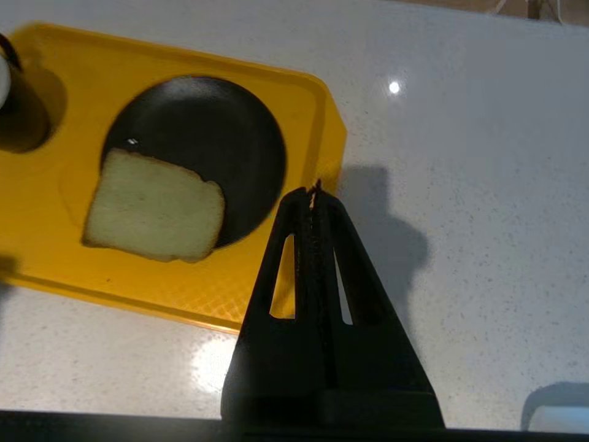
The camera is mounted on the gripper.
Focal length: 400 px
Let me know the depth of the round black plate seen at (208, 128). Use millimetres. No need to be exact.
434
What's the depth of point (184, 200) in this frame (millimetres)? No need to be exact.
401
Estimate the camera's range to the pale green bread slice seen at (154, 209). Use millimetres. No need to be exact.
396
Could you estimate how far point (130, 99) is from the camera (millimetres)? No need to be exact.
441
